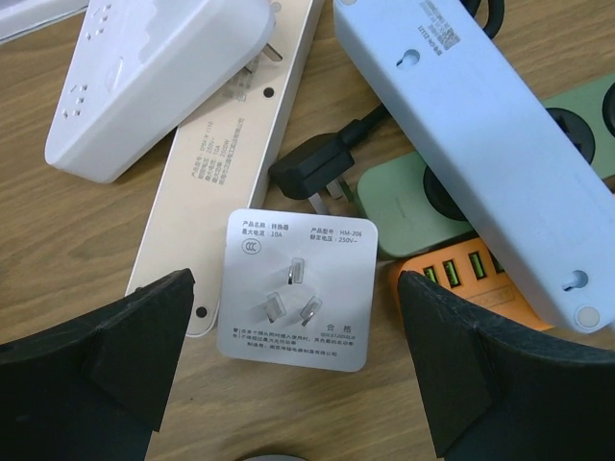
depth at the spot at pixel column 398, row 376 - 19.9 centimeters
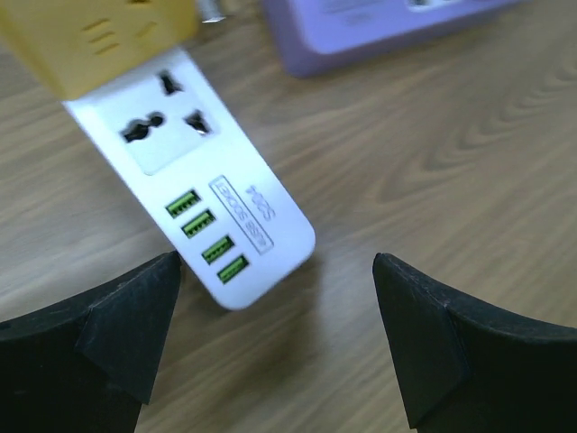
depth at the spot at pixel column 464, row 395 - 7.5 centimeters
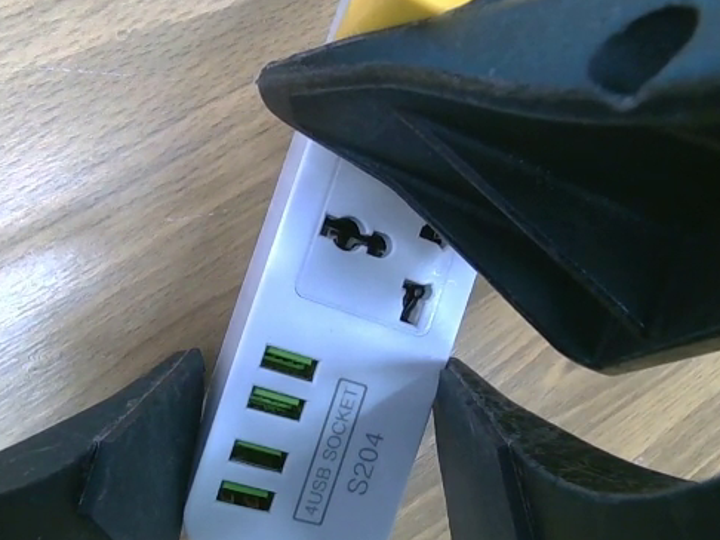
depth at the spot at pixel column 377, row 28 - 9.0 centimeters
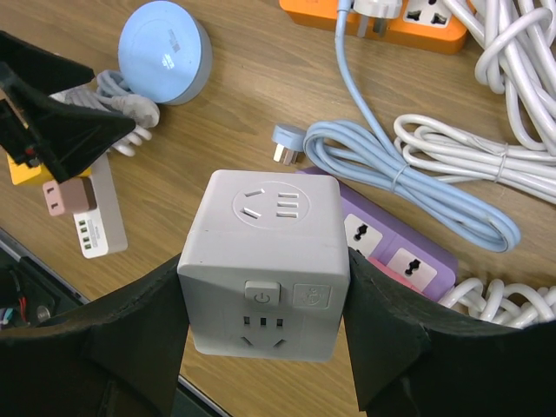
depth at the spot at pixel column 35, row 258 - 53.3 centimeters
